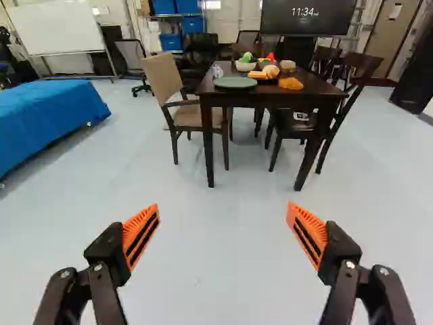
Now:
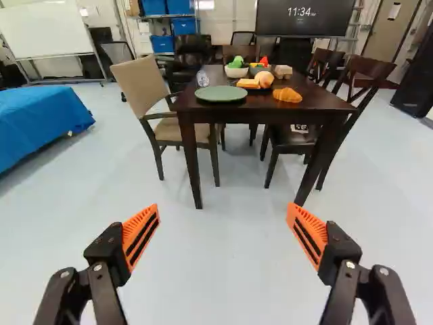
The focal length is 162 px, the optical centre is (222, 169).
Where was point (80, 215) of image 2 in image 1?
[106, 192]
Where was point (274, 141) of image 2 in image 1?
[278, 128]
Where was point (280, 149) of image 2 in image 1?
[284, 135]
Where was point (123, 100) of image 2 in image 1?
[134, 95]
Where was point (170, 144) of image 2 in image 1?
[186, 130]
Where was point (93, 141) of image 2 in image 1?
[110, 131]
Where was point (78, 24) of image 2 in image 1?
[90, 22]
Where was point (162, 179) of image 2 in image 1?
[177, 163]
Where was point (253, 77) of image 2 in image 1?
[261, 70]
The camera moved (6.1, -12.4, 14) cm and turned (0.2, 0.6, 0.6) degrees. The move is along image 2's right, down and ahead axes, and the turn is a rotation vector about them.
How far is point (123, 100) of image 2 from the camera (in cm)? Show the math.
In image 1: (134, 95)
Lens distortion: small
Corrected for the turn = (134, 95) rotated by (-0.2, -0.6, -0.6) degrees = (131, 96)
Disparity in x = 131 - 123 = 8 px, too small to triangulate
Depth by eye ≈ 286.7 cm
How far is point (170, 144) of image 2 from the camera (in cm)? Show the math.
In image 1: (186, 130)
Lens distortion: small
Corrected for the turn = (186, 130) rotated by (-0.2, -0.6, -0.6) degrees = (184, 131)
Disparity in x = 184 - 170 = 14 px
Pixels from centre = 184 - 222 = -38 px
Depth = (focal length × move right - pixels from centre × move ahead) / disparity = (162 × 6.1 - (-38) × 14) / 14 = (988.2 - (-532)) / 14 = 1520.2 / 14 = 108.6 cm
